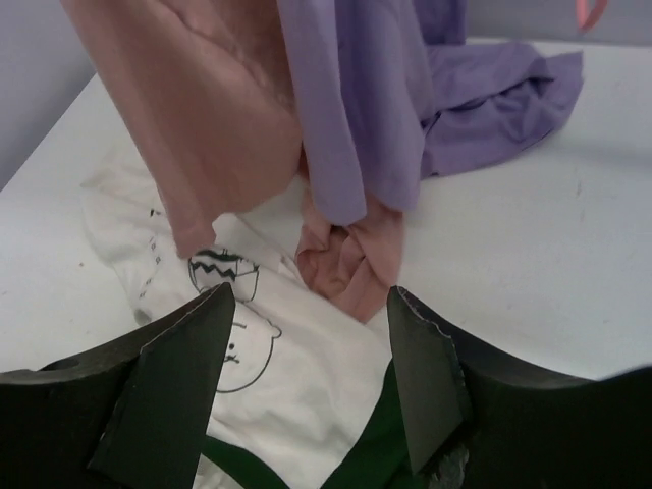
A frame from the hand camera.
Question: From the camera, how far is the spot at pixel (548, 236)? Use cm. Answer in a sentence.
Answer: The spot at pixel (548, 236) is at a depth of 42.3 cm.

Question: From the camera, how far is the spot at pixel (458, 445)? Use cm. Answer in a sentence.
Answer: The spot at pixel (458, 445) is at a depth of 7.6 cm.

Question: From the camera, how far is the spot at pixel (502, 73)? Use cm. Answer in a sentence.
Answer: The spot at pixel (502, 73) is at a depth of 50.0 cm.

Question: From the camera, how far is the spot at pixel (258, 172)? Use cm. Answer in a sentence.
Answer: The spot at pixel (258, 172) is at a depth of 31.9 cm.

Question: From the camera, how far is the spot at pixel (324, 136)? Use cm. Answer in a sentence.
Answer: The spot at pixel (324, 136) is at a depth of 26.5 cm.

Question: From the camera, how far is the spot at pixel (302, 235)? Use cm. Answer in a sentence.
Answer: The spot at pixel (302, 235) is at a depth of 47.7 cm.

